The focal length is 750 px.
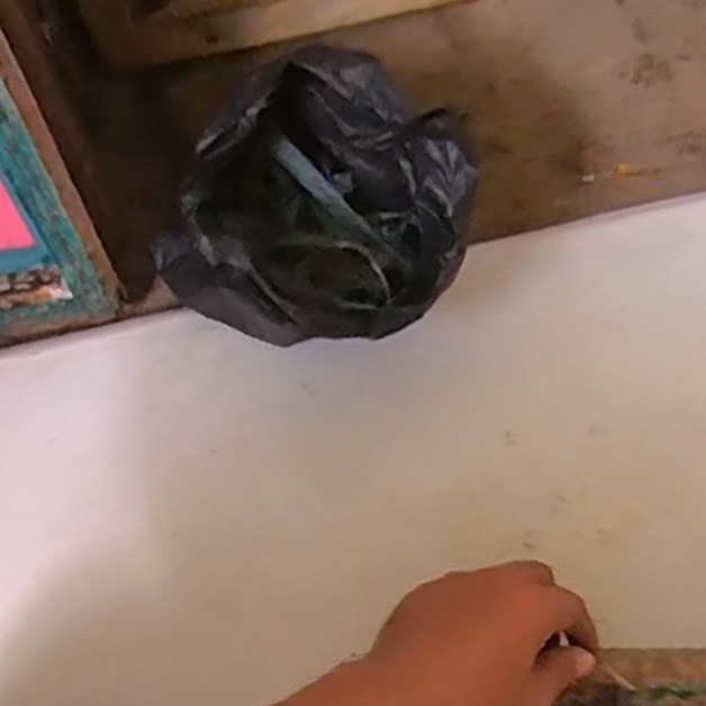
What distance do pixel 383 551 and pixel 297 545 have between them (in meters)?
0.056

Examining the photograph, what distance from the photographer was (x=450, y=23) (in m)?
0.614

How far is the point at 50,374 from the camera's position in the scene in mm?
506

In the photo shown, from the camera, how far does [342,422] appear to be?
503 millimetres

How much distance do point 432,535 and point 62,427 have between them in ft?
0.836

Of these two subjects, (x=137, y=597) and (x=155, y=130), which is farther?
(x=155, y=130)

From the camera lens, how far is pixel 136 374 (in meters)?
0.505

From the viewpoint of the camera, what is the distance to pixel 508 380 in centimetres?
51.8

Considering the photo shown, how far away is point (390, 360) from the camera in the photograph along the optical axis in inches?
20.14

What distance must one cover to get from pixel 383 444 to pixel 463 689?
172 millimetres

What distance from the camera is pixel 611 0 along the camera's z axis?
626mm

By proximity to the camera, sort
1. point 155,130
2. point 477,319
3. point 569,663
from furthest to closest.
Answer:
point 155,130 → point 477,319 → point 569,663

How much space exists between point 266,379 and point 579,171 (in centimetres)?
30.5

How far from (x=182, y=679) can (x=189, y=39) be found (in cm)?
44.6

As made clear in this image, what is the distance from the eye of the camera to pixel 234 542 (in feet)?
1.576

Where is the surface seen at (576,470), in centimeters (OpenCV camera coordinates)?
(15.1, 8.0, 50.6)

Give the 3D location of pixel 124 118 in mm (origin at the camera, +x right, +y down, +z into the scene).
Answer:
(-172, -176, 561)

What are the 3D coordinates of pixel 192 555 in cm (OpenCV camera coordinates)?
(-10.2, 12.9, 47.5)

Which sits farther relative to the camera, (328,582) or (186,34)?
(186,34)

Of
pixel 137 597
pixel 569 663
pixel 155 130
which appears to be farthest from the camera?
pixel 155 130

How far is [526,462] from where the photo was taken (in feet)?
1.652

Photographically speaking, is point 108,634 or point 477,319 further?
point 477,319
